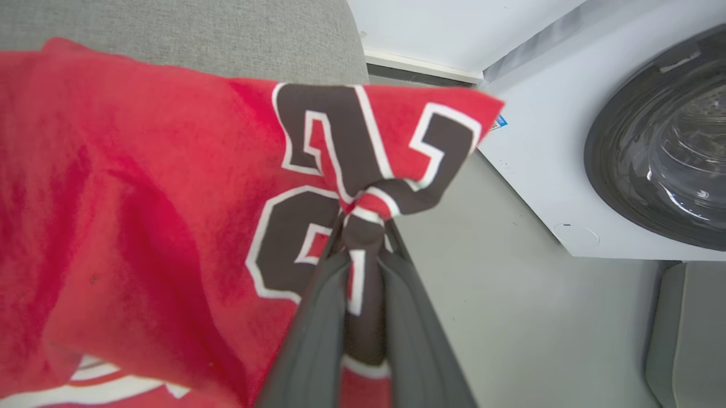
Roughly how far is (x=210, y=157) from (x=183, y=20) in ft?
0.342

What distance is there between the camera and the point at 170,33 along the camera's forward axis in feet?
0.529

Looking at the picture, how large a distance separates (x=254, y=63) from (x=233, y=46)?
16mm

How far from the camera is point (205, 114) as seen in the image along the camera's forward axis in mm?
131

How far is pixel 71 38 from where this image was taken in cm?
13.5

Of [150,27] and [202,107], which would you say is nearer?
[202,107]

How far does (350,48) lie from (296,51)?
51 mm

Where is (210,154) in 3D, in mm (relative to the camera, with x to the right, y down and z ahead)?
(-72, -21, 131)

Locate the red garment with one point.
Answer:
[142, 186]

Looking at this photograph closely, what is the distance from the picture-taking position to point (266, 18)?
0.197m

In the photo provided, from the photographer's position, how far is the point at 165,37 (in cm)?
15.9

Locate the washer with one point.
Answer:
(539, 169)

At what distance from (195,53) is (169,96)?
0.184ft

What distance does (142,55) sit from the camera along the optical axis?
0.495 feet

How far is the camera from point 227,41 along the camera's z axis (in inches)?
7.01

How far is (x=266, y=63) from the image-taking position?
0.188 metres

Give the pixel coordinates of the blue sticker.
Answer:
(498, 122)

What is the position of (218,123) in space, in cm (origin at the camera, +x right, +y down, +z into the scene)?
(-6.8, -3.6, 13.2)
